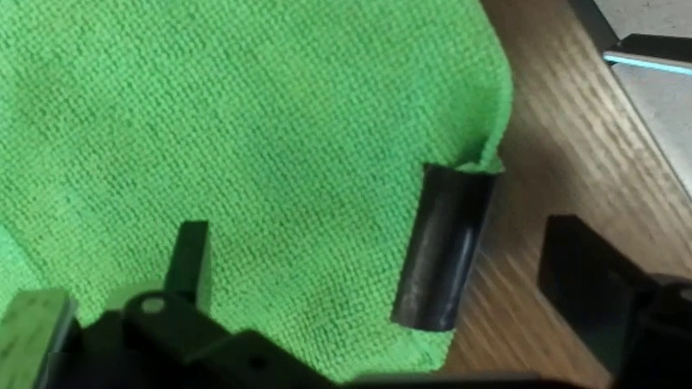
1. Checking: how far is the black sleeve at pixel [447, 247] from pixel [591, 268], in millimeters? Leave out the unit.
35
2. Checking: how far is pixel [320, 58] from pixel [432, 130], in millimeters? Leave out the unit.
36
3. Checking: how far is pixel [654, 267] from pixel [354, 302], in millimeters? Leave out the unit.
83
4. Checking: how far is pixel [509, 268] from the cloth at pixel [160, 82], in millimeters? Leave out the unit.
113
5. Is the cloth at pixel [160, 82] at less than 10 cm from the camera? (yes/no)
No
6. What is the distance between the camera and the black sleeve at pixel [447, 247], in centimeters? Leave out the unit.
16.6
